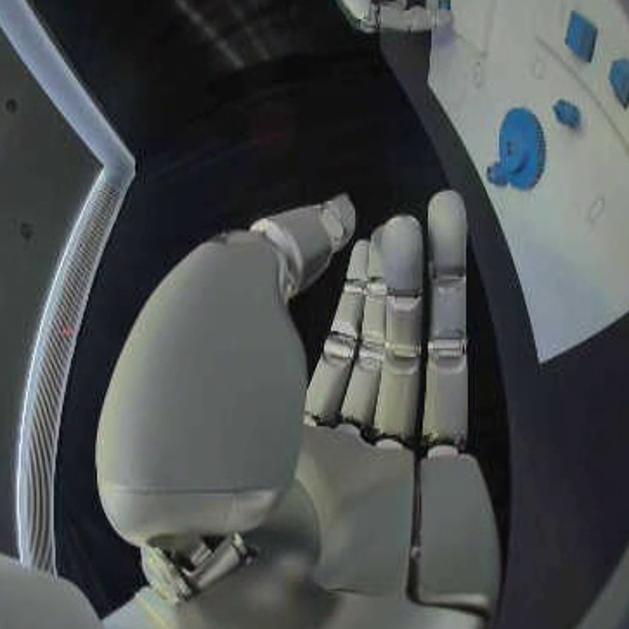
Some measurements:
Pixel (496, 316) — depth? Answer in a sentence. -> The depth of pixel (496, 316) is 0.268 meters.
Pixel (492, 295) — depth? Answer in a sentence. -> The depth of pixel (492, 295) is 0.272 meters.
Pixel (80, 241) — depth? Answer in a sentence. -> The depth of pixel (80, 241) is 0.880 meters.
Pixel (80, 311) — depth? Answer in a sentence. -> The depth of pixel (80, 311) is 0.857 meters.
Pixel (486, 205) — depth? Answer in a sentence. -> The depth of pixel (486, 205) is 0.253 meters.
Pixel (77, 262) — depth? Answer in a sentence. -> The depth of pixel (77, 262) is 0.855 meters.
